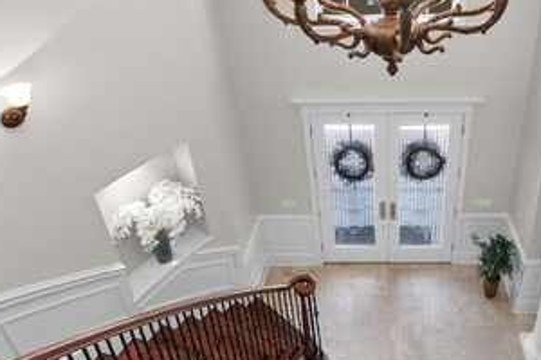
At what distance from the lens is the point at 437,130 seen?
519 cm

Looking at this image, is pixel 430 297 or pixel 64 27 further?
pixel 430 297

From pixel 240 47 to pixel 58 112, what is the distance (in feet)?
6.00

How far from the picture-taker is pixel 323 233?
624 centimetres

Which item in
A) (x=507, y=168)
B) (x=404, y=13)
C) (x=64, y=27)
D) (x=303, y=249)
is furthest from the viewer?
(x=303, y=249)

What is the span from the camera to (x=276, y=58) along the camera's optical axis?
4.97m

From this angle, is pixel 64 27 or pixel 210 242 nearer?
pixel 64 27

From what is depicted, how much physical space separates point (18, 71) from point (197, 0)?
145 centimetres

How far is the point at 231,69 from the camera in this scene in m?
5.11

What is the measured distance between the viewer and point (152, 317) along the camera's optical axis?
337 centimetres

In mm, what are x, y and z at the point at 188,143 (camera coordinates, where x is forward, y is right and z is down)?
(4715, -677, -351)

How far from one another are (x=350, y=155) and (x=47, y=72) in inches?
119

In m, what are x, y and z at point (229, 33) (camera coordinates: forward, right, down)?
(4.90, -0.36, -1.42)

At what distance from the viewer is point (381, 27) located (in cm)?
201

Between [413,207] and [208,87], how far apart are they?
2817 millimetres

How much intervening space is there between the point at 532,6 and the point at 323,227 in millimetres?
3449

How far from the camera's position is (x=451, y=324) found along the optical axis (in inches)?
212

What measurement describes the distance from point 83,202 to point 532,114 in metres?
4.01

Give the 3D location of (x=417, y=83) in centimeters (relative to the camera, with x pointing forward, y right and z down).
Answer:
(484, 149, -97)

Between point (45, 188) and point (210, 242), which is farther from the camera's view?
point (210, 242)

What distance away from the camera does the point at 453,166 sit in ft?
17.5

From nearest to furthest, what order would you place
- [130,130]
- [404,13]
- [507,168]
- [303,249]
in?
1. [404,13]
2. [130,130]
3. [507,168]
4. [303,249]

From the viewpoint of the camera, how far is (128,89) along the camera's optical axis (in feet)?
13.5
